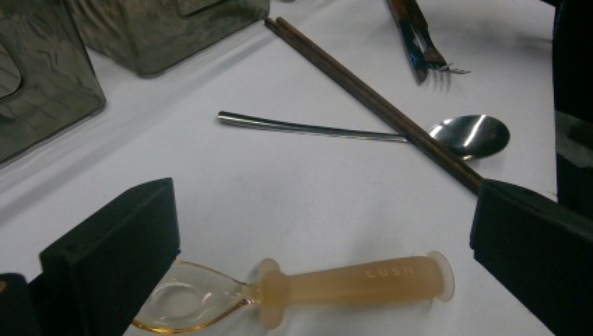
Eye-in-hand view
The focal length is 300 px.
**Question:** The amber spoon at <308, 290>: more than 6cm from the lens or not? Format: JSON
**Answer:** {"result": true}

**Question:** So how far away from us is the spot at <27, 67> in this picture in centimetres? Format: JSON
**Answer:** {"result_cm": 13.9}

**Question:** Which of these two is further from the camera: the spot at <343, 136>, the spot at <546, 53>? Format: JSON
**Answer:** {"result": "spot at <546, 53>"}

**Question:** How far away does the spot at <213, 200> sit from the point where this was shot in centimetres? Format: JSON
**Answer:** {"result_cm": 15.3}

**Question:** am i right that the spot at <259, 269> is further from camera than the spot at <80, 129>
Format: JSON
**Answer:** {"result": false}

